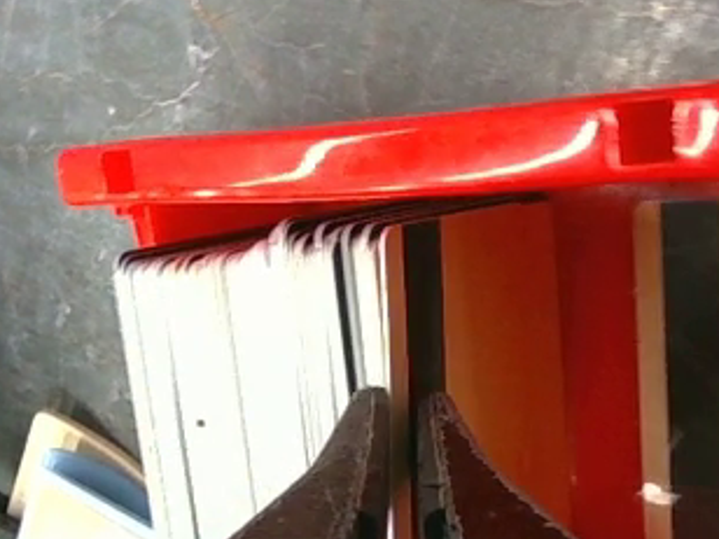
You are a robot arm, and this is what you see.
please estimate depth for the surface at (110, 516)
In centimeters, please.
28.4
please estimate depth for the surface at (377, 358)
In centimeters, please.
14.7
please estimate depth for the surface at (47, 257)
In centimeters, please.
30.3
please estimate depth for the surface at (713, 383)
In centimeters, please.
16.4
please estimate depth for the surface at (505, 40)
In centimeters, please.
19.3
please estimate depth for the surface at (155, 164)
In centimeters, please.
15.4
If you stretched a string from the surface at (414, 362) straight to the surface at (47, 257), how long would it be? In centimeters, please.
19.1
